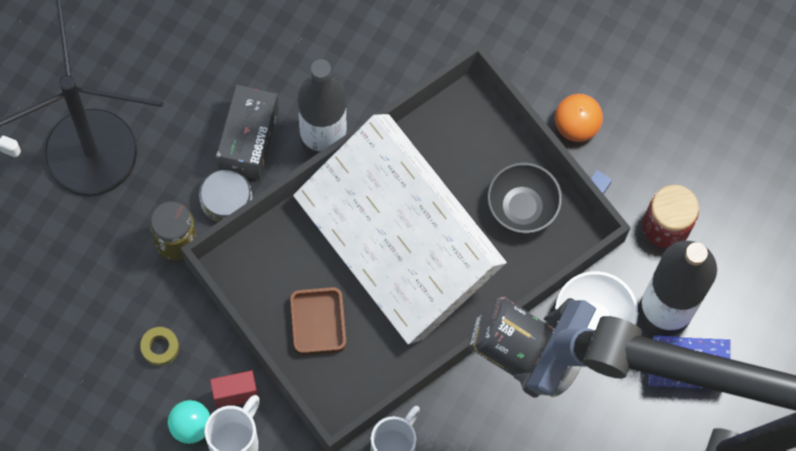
**What's your best estimate of how long the box seen at (248, 132) is?**
About 0.5 feet.

**Please work out how wide the jar seen at (513, 340) is.**
About 0.4 feet.

**distance the box seen at (248, 132) and the bottle seen at (678, 287)**
About 2.5 feet.

**Does the box seen at (248, 132) stretch wider than 0.4 feet?**
No.

